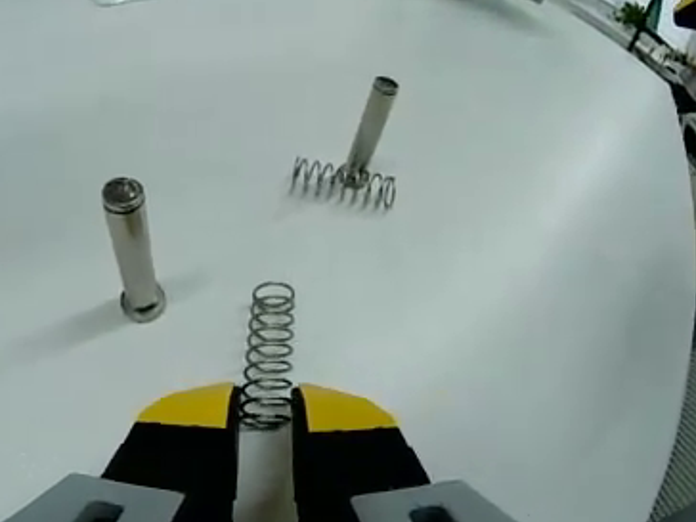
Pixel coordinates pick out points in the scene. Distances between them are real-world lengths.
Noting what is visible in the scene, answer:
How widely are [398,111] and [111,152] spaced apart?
0.620 feet

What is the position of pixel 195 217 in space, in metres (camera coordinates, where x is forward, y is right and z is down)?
(0.165, -0.066, -0.018)

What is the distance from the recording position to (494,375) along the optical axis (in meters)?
0.159

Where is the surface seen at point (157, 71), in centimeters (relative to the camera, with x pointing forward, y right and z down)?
(22.7, -12.5, -12.6)

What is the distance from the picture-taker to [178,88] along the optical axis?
22.0 centimetres

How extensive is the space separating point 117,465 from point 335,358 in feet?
0.301

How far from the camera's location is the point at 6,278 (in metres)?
0.117

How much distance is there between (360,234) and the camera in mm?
186

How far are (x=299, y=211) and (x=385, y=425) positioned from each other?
0.384 feet

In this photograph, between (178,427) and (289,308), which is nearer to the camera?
(178,427)

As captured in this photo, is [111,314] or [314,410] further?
[111,314]

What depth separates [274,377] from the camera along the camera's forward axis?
0.134 meters

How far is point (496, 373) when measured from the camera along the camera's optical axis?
160 mm

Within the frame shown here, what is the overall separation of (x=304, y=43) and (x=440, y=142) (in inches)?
6.00

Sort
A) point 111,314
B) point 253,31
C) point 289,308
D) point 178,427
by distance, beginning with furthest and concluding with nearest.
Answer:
1. point 253,31
2. point 289,308
3. point 111,314
4. point 178,427

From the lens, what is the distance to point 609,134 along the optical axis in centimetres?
39.6

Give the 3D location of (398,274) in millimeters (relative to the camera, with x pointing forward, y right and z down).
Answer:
(178, 22, 6)

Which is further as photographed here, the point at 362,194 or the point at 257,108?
the point at 257,108

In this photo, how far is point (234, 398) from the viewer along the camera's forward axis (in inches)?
3.87

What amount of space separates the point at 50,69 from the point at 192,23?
0.137 meters

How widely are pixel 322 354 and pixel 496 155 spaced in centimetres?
20.1

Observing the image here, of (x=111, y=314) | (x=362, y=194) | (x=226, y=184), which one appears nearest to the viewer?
(x=111, y=314)

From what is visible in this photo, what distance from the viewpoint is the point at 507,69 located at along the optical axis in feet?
1.364
